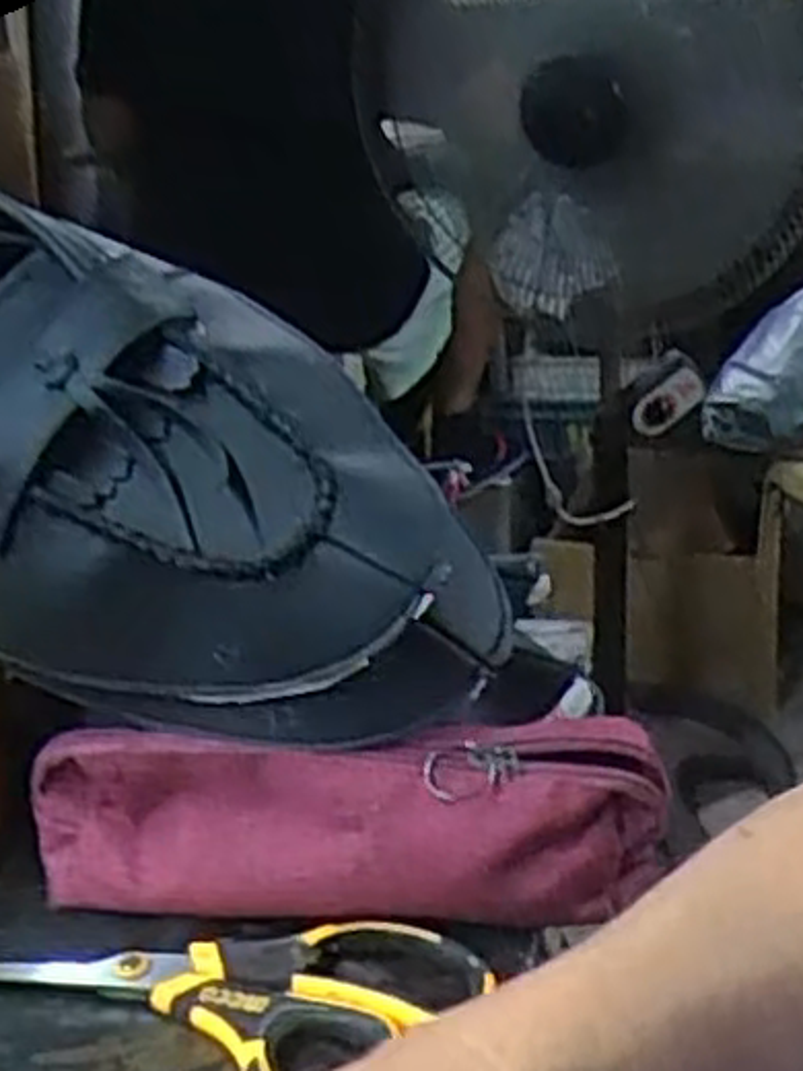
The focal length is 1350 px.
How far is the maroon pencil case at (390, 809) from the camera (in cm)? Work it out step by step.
Endpoints: (35, 829), (670, 813)
True size ≈ 23.2 cm
Size in the image = √((670 - 35)² + (829 - 813)²) = 635 px
Depth = focal length × true size / size in the image = 1350 × 23.2 / 635 = 49.3 cm
